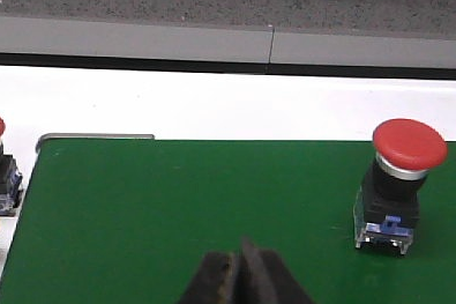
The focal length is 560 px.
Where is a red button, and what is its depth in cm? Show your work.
Pixel: (405, 142)
Edges: (374, 145), (446, 145)
Span in pixels = 446 - 374 = 72 px
True span ≈ 3.7 cm
Distance from the camera = focal length · true span / span in pixels = 560 · 3.7 / 72 = 28.8 cm
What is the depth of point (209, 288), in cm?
10.0
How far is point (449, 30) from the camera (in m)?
0.560
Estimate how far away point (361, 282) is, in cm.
31.6
